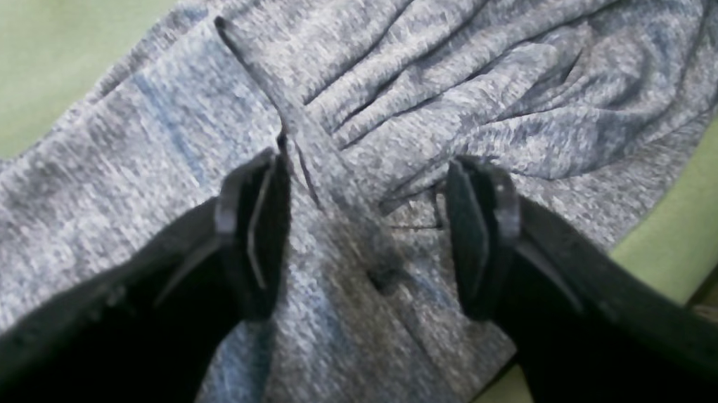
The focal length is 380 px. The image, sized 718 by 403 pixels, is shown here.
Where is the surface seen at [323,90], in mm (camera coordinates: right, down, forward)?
(-14, -42, 147)

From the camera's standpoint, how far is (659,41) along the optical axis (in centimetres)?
17.6

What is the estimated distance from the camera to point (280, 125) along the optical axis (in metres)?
0.14

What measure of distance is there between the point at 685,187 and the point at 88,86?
26.5 cm

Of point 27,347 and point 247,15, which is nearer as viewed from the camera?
point 27,347

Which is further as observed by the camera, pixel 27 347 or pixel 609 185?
pixel 609 185

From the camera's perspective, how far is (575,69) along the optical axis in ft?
0.54

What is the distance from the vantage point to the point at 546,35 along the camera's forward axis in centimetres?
16.4

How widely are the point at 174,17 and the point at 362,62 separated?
0.270 feet

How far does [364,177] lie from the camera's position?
135mm

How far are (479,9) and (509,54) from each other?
2.5 cm

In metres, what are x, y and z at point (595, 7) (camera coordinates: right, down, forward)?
(0.106, -0.087, 0.168)

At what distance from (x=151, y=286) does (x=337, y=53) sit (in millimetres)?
114

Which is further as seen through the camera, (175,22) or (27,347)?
(175,22)

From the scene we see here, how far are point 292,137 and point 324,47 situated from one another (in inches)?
1.66

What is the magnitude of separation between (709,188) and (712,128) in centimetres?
3.3

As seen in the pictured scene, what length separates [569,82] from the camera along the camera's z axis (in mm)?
164

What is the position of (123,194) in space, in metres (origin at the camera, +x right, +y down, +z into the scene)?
(-0.079, -0.002, 0.131)

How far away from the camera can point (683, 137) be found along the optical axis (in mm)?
170

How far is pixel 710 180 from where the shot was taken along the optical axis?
0.17m

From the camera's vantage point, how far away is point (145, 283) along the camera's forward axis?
2.56 inches
